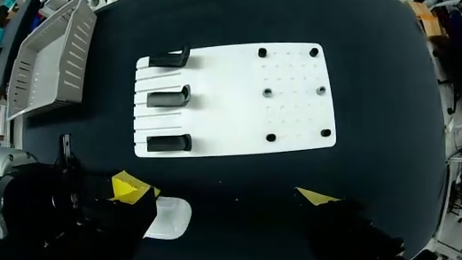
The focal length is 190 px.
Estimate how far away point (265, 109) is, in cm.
24.9
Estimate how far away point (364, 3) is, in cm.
25.6
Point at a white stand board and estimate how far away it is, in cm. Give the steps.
Position in the image: (230, 116)
Edges: (229, 45), (236, 155)
Apparent span = √((236 − 229)² + (155 − 45)²) = 110 px
True span ≈ 15.9 cm
Distance = focal length × true span / apparent span = 190 × 15.9 / 110 = 27.5 cm
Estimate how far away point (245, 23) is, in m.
0.273
